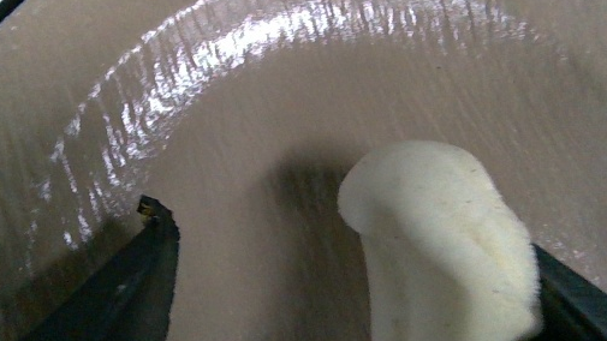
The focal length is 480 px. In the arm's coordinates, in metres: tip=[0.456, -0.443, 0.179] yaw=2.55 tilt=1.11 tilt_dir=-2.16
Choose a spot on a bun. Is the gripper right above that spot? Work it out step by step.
Bun: pixel (442, 279)
Where the gripper would land: (314, 253)
Offset right in the image ≈ 0.017 m
Offset up in the image ≈ -0.016 m
Image right, in the arm's axes = (cos(yaw), sin(yaw)) = (cos(2.55), sin(2.55)) = (-0.830, 0.558)
Image up, in the arm's axes = (-sin(yaw), cos(yaw)) = (-0.558, -0.830)
Move = offset right * image right + offset up * image up = 0.017 * (-0.830, 0.558) + (-0.016) * (-0.558, -0.830) = (-0.005, 0.023) m
Goal = tip + move = (0.456, -0.443) + (-0.005, 0.023) = (0.451, -0.420) m
Distance to move = sqrt((-0.005)^2 + 0.023^2) = 0.024 m
Lined up (within 0.02 m)? 0.024 >= 0.02, so no
